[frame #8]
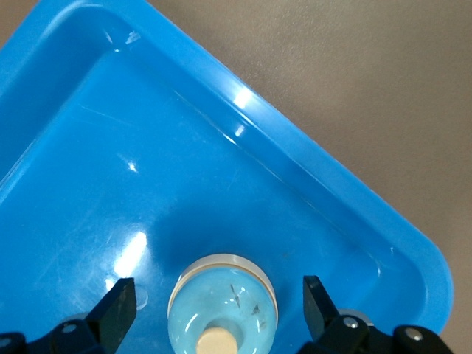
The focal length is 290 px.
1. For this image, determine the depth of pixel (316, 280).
about 13.8cm
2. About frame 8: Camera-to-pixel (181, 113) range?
about 17.3cm
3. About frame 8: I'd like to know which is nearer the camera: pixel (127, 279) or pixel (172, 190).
pixel (127, 279)
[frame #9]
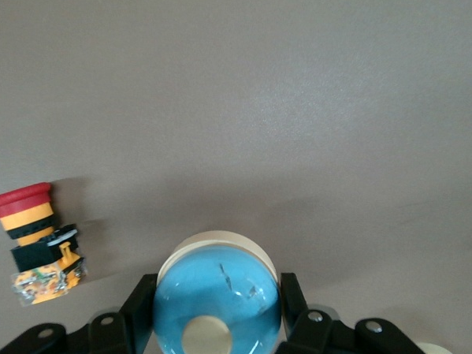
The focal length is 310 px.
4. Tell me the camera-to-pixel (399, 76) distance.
about 20.5cm
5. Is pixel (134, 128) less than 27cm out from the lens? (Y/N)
Y
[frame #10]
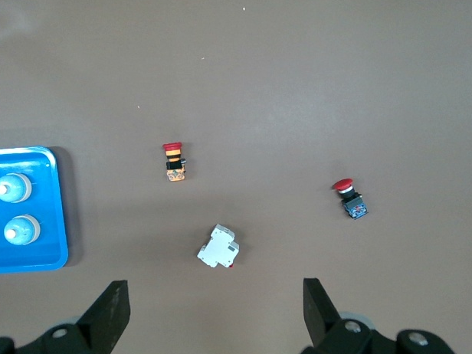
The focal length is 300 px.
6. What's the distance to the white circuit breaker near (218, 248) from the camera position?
about 60.3cm
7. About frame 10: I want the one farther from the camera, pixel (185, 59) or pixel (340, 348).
pixel (185, 59)
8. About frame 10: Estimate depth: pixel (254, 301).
about 64.8cm
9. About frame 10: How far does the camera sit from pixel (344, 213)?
about 62.1cm
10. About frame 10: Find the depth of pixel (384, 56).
about 58.7cm
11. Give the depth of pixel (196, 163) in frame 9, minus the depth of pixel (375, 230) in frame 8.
7.1cm
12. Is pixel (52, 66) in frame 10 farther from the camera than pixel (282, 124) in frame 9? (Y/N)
Y
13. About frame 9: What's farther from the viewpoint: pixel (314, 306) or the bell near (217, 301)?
pixel (314, 306)
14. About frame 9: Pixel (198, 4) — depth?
about 20.8cm
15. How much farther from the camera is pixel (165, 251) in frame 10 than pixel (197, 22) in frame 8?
47.1cm
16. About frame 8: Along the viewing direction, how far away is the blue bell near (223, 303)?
about 14.6cm
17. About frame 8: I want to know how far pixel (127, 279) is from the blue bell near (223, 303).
about 5.0cm
